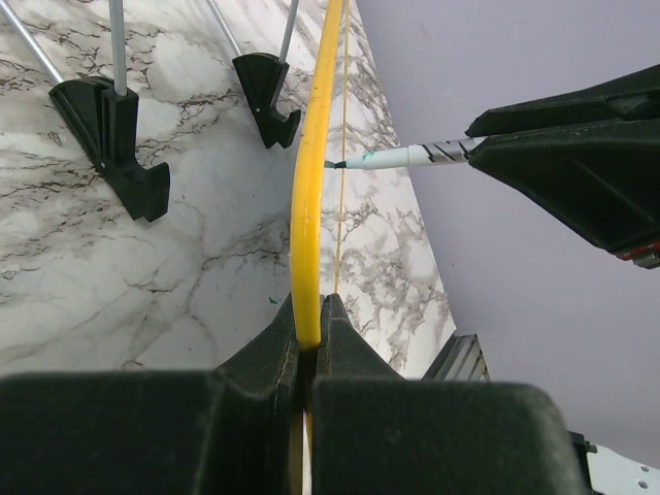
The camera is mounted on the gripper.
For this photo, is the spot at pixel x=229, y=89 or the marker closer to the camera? marker
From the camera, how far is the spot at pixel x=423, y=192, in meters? 0.652
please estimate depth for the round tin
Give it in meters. Not visible.
